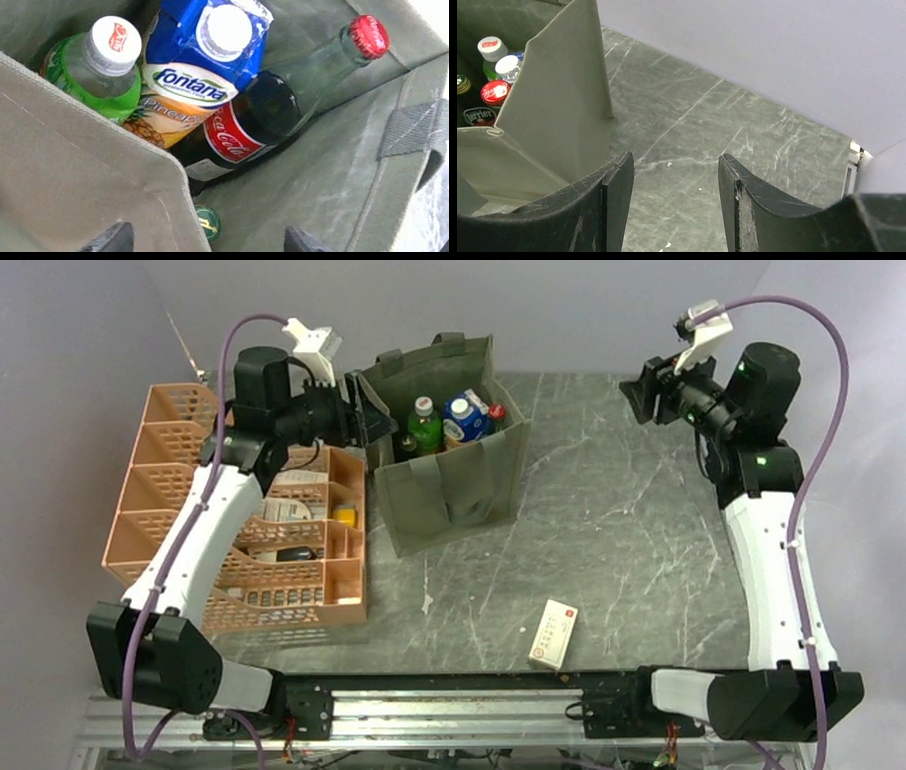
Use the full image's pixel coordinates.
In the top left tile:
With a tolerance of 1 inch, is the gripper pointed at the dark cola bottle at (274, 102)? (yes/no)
No
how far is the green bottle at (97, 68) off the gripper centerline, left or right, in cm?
My estimate is 6.8 centimeters to the left.
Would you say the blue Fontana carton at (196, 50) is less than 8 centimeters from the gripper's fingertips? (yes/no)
No
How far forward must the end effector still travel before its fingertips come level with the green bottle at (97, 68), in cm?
Around 12.1 centimeters to go.
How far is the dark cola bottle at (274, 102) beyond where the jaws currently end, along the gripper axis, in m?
About 0.167 meters.
